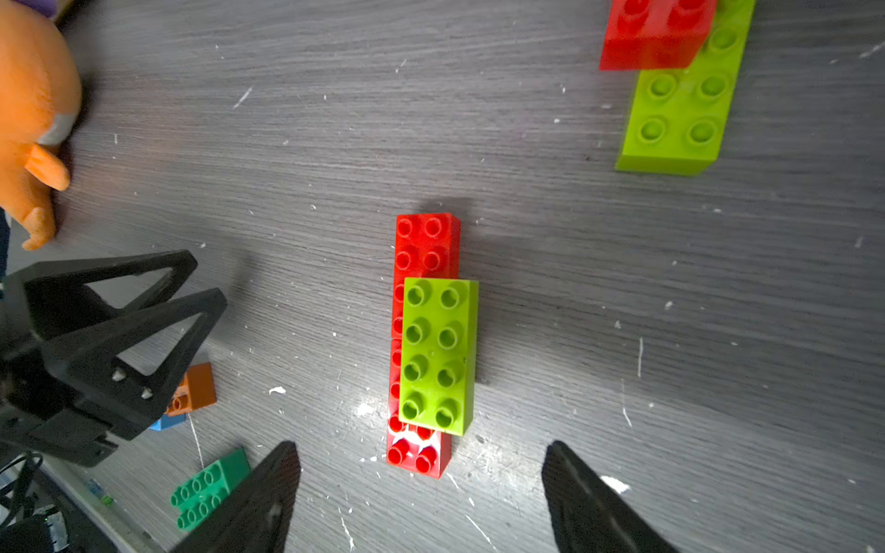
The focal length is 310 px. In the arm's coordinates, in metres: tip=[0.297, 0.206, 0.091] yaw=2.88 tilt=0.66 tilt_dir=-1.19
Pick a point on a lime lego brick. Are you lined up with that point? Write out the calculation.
Lime lego brick: pixel (438, 373)
Spot straight below the gripper: (469, 410)
Error right in the image ≈ -0.012 m
Error up in the image ≈ 0.014 m
Image right, in the arm's axes = (cos(yaw), sin(yaw)) = (cos(2.88), sin(2.88)) = (-0.966, 0.259)
Image up, in the arm's axes = (-sin(yaw), cos(yaw)) = (-0.259, -0.966)
Move = error right × image right + error up × image up = -0.012 × (-0.966, 0.259) + 0.014 × (-0.259, -0.966) = (0.008, -0.017) m
New position = tip + move = (0.297, 0.206) + (0.008, -0.017) = (0.305, 0.189) m
Distance to move = √(0.008² + (-0.017)²) = 0.019 m
Lined up (within 0.02 m)? 0.019 < 0.02, so yes
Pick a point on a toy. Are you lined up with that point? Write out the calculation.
Toy: pixel (656, 31)
Spot straight below the gripper: (469, 410)
Error right in the image ≈ 0.068 m
Error up in the image ≈ 0.132 m
Image right, in the arm's axes = (cos(yaw), sin(yaw)) = (cos(2.88), sin(2.88)) = (-0.966, 0.259)
Image up, in the arm's axes = (-sin(yaw), cos(yaw)) = (-0.259, -0.966)
Move = error right × image right + error up × image up = 0.068 × (-0.966, 0.259) + 0.132 × (-0.259, -0.966) = (-0.100, -0.110) m
New position = tip + move = (0.297, 0.206) + (-0.100, -0.110) = (0.197, 0.096) m
Distance to move = √((-0.100)² + (-0.110)²) = 0.149 m
Lined up (within 0.02 m)? 0.149 ≥ 0.02, so no
